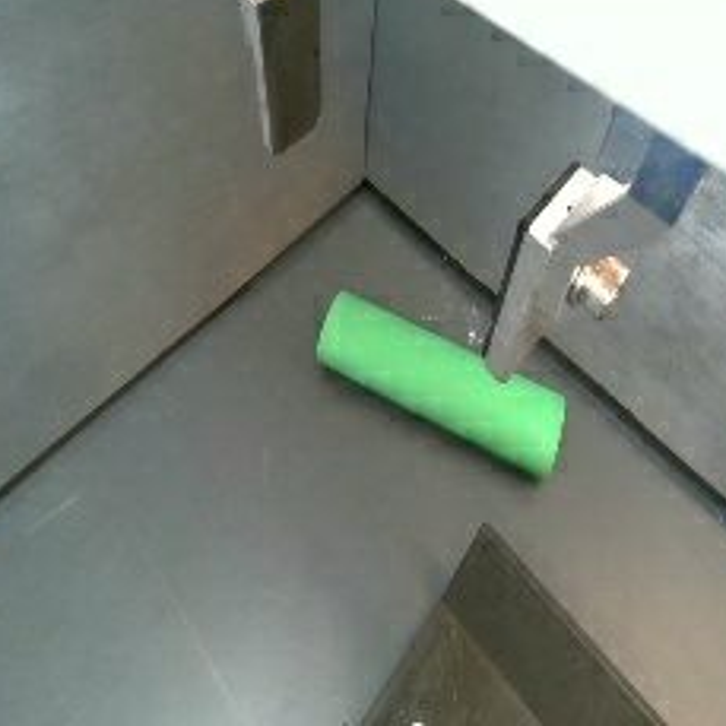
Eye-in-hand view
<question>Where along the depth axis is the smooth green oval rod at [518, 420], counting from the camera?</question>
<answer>28.6 cm</answer>
